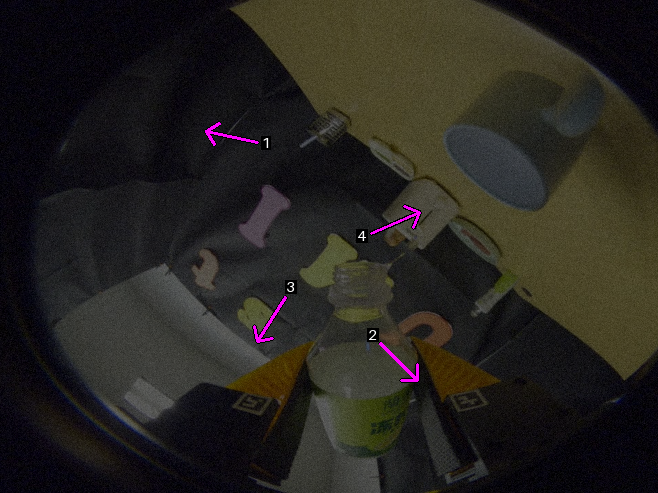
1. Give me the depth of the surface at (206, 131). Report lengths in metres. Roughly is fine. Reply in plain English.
The camera is separated from the surface at (206, 131) by 0.69 meters.
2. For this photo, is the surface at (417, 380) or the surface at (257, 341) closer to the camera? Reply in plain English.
In this photo, of the surface at (417, 380) and the surface at (257, 341), the one closer to the camera is the surface at (417, 380).
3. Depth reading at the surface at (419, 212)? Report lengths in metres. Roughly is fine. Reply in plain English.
The camera sees the surface at (419, 212) at a depth of 0.46 meters.
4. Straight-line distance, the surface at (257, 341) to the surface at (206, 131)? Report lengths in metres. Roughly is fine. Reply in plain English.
Between the surface at (257, 341) and the surface at (206, 131), the distance is 1.29 meters.
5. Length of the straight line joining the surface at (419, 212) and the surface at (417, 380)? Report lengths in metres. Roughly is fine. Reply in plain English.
The real-world distance between the surface at (419, 212) and the surface at (417, 380) is approximately 0.44 meters.
